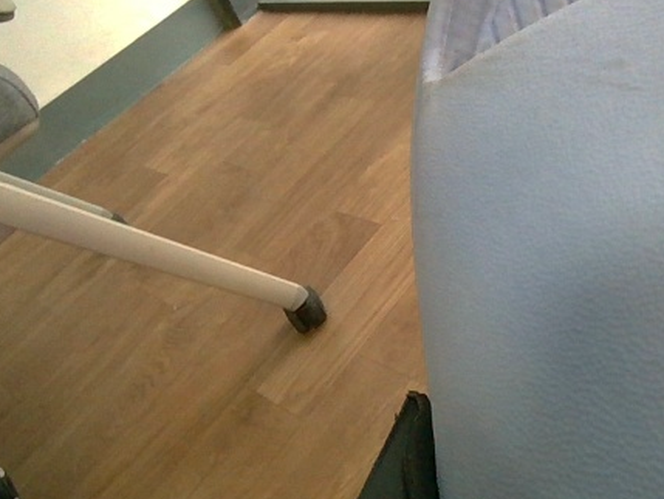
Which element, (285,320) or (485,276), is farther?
(285,320)

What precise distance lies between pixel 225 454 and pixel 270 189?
50.5 cm

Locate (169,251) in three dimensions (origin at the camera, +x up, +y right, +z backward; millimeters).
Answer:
(-3, -156, -612)

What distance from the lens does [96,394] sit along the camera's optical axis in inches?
34.57

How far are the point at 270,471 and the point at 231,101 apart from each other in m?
0.949

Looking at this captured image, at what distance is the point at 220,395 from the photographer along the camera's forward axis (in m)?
0.779

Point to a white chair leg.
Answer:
(123,240)

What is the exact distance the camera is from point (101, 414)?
2.774 feet

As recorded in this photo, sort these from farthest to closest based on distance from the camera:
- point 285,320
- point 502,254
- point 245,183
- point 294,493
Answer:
point 245,183, point 285,320, point 294,493, point 502,254

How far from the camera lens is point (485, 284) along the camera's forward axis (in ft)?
0.225

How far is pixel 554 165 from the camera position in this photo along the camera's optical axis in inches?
2.68

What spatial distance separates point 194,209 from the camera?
1.132 metres

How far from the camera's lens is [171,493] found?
0.704m

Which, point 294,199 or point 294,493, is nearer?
point 294,493

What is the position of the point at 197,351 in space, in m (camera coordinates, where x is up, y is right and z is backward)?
(-0.140, -0.183, -0.860)

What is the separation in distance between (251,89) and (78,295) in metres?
0.610

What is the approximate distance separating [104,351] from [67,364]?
64mm

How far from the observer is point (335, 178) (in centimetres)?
103.5
